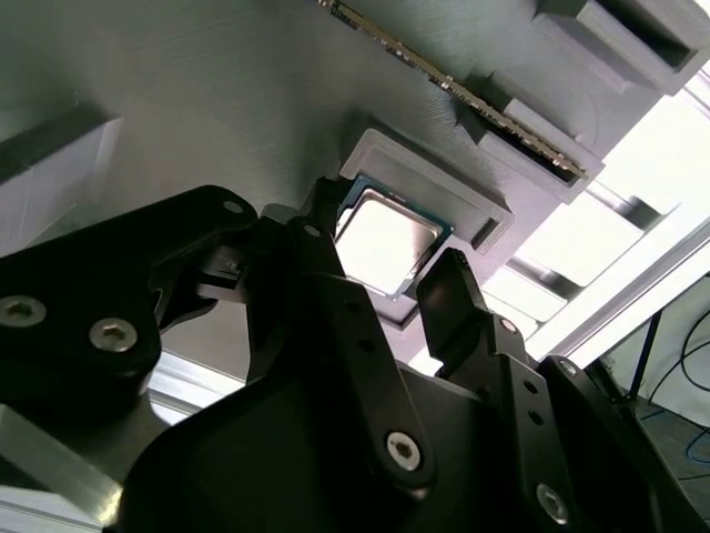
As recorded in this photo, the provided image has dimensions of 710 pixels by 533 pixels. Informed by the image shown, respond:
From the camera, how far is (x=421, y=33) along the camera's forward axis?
124 mm

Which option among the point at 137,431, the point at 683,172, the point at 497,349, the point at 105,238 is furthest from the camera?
the point at 683,172

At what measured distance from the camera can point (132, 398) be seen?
0.065 metres

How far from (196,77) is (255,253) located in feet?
0.209

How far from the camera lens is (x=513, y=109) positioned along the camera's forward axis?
112mm

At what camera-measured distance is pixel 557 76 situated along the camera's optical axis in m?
0.130

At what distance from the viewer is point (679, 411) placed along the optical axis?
1.314 meters

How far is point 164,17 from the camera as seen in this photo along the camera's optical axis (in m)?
0.123

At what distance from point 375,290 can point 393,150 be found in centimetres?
5.2

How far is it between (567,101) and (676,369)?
1.402m

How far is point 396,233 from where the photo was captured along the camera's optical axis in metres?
0.146

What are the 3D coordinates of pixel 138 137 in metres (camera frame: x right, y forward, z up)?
(-0.071, 0.142, 0.042)

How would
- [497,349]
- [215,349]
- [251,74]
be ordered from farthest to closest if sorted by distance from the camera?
[215,349] → [251,74] → [497,349]

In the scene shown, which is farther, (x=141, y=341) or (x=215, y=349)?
(x=215, y=349)

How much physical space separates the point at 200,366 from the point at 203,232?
13.7 centimetres

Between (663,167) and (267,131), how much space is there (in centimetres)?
13.8

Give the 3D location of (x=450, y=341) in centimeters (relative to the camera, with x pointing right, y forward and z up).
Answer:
(2.8, 12.8, -2.3)

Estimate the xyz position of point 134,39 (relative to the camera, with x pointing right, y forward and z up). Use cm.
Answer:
(-6.4, 12.6, 6.5)

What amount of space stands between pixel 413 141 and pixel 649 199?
3.68 inches

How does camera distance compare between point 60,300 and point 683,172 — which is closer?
point 60,300

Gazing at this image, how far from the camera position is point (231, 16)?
0.123m

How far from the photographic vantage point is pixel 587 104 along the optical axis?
0.442 feet

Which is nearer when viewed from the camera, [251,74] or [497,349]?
[497,349]
